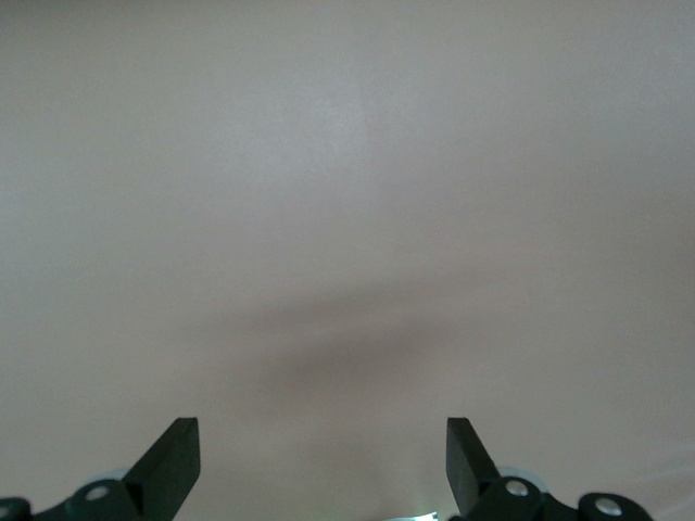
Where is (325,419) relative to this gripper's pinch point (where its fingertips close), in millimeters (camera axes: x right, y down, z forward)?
(-30, 179, 491)

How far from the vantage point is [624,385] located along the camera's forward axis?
0.662 metres

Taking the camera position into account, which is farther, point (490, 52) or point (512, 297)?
point (512, 297)

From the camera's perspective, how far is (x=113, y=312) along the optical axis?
2.015ft

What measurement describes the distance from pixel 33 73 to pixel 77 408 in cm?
48.1

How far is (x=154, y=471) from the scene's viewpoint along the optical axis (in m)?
0.119

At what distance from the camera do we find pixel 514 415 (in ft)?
2.180

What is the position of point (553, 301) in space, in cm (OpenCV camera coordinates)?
(30.5, 5.4, 63.2)

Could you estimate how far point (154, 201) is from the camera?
23.12 inches

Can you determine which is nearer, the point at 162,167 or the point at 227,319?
the point at 162,167

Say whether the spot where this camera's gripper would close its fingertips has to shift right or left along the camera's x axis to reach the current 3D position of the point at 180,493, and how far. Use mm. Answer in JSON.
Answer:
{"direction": "left", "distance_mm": 44}

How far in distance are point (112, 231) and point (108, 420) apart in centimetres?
29.5

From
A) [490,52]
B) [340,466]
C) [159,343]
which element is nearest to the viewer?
[490,52]

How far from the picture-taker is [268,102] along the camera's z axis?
1.863ft

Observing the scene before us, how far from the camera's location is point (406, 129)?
0.580 m

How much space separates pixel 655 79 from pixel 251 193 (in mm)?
583

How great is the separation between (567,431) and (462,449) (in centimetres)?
66.6

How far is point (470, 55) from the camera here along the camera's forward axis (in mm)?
565

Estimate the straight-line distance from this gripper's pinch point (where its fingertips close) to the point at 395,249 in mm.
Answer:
461

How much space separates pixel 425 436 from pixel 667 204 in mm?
503

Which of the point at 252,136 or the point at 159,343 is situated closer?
the point at 252,136

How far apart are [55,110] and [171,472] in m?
0.614

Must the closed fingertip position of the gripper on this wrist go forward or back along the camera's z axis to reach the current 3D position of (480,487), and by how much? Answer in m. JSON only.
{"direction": "back", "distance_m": 0.051}

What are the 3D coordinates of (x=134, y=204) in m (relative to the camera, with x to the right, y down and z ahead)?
(-0.304, -0.085, 0.587)

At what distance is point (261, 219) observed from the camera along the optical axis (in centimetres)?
59.7

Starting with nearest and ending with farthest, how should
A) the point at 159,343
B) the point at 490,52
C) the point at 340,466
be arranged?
the point at 490,52
the point at 159,343
the point at 340,466

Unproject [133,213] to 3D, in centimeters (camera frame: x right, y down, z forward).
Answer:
(-30.7, -7.3, 58.9)
